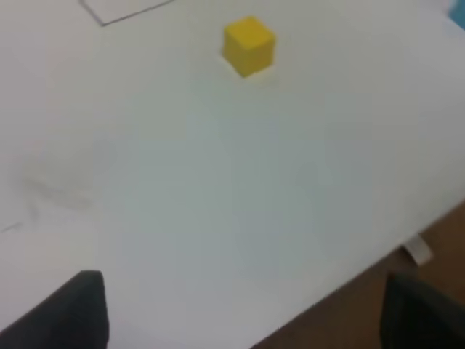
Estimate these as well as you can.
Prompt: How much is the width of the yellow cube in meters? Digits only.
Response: 0.056

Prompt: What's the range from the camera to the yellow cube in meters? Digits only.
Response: 0.446

